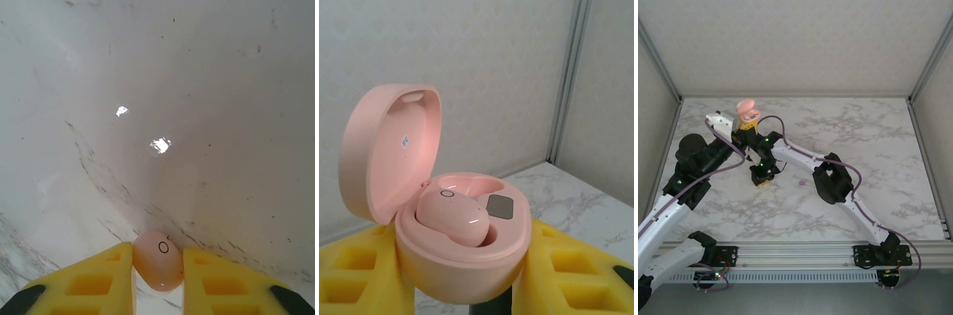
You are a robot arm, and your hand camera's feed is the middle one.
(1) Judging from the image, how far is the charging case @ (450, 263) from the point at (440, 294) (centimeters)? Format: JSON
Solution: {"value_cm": 1.2}
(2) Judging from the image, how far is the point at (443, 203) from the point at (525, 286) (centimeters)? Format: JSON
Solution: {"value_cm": 3.0}
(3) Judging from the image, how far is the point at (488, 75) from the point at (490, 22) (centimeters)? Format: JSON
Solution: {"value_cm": 12.2}
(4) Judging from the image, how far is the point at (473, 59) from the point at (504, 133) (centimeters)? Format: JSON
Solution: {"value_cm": 26.0}
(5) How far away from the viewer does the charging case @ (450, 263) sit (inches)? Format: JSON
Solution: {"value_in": 2.3}
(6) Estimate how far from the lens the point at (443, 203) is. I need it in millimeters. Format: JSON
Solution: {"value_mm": 69}
